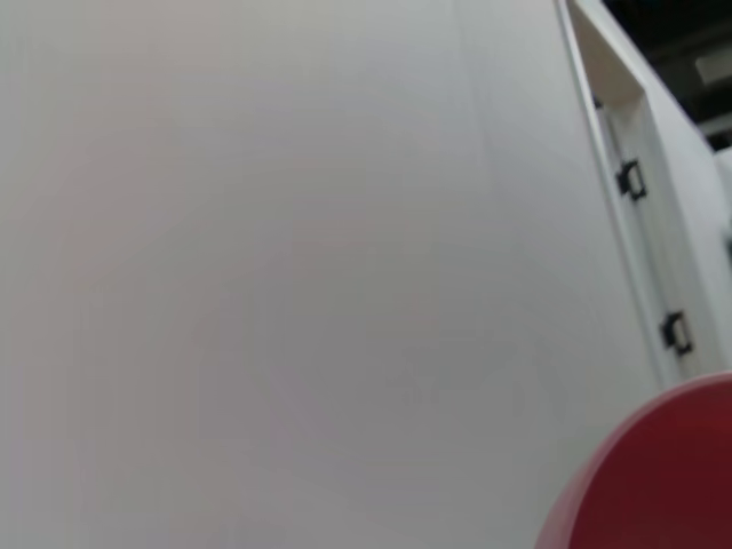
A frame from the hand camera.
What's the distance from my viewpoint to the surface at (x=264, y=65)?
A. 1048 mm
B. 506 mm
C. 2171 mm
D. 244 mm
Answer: B
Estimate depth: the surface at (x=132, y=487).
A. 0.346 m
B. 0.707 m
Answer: A
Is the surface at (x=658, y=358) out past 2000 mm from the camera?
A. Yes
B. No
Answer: B
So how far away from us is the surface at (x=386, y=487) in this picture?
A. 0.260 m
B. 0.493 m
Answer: B
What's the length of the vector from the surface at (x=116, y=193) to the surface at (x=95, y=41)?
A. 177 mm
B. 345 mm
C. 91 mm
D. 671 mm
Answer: C
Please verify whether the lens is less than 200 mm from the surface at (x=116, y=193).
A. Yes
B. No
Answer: B
